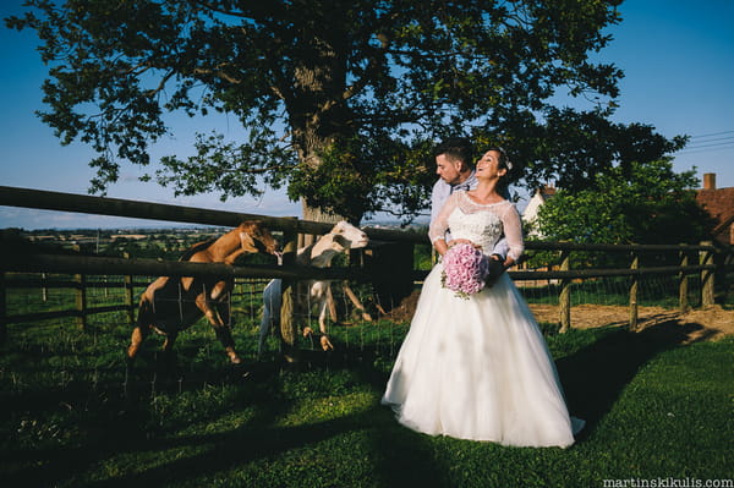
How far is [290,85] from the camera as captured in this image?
10203 mm

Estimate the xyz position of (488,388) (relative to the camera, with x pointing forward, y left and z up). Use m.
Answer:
(3.02, -0.86, -1.02)

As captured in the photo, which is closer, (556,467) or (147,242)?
(556,467)

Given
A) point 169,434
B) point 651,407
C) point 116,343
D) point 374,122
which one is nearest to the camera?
point 169,434

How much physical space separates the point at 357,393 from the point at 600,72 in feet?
31.9

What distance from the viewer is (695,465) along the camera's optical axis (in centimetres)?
274

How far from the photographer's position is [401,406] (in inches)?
137

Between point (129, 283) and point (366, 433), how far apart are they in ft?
22.1

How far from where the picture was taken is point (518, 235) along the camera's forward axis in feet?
10.7

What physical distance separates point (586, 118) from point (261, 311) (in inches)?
359

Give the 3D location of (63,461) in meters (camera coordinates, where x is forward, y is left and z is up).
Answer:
(2.75, 1.96, -1.41)

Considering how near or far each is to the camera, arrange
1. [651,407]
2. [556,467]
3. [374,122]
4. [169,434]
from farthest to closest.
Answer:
1. [374,122]
2. [651,407]
3. [169,434]
4. [556,467]

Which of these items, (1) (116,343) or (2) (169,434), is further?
(1) (116,343)

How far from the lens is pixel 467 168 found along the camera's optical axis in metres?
3.92

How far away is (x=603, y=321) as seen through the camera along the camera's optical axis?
30.9ft

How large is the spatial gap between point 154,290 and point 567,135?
900 centimetres

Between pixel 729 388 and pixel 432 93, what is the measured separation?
6827 mm

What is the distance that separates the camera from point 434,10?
28.0 feet

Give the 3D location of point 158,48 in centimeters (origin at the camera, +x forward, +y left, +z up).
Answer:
(984, 482, 453)

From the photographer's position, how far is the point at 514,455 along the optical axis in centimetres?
285

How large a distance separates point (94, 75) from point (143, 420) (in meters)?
10.2

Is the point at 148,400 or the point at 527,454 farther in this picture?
the point at 148,400

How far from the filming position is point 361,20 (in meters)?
8.97
